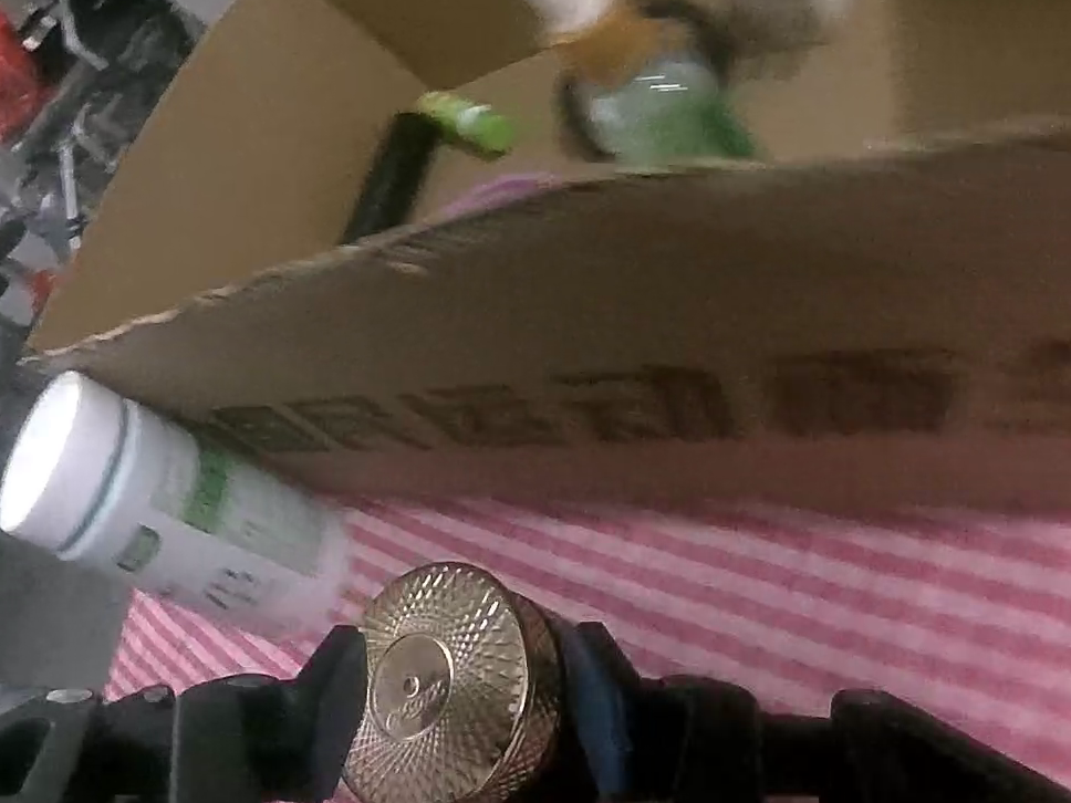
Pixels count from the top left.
[request] After flipping this image so top swaps with bottom, is the white bottle at x=107, y=485 on the right or left?
[reply] left
[request] Suppose the robot is aiming for the white bottle at x=107, y=485 but is positioned above the dropper bottle at x=654, y=100 by mistake. To fix this, should it move right or left?
[reply] left
